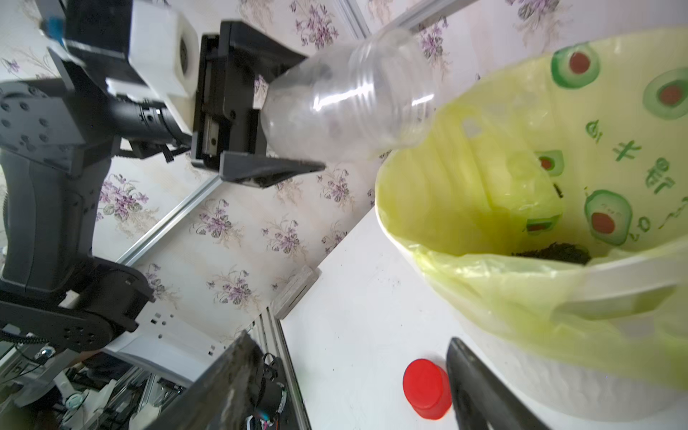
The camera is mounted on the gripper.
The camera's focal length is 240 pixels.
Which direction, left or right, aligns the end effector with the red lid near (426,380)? Right.
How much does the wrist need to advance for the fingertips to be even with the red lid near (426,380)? 16.0 centimeters.
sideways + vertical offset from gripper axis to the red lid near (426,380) Right: 11.9 centimeters, then down: 28.5 centimeters.
